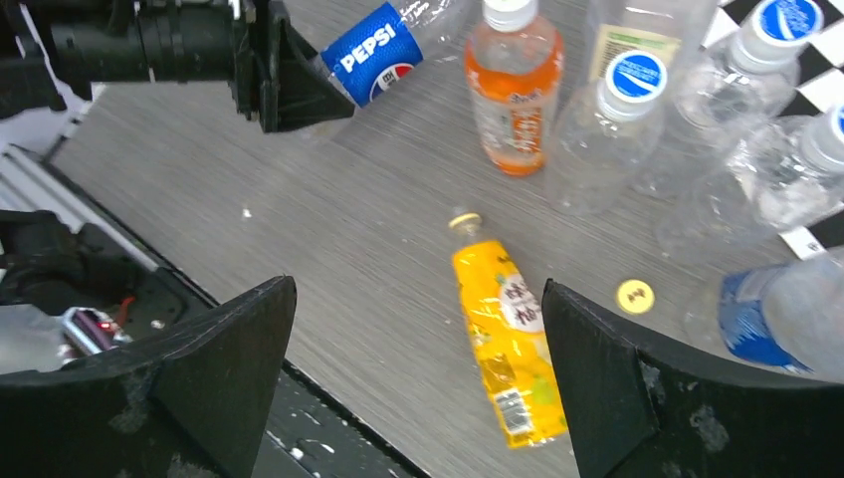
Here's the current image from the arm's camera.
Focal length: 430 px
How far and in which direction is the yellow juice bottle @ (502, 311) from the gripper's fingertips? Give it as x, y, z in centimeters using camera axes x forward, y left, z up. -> (21.3, -6.9, -4.3)
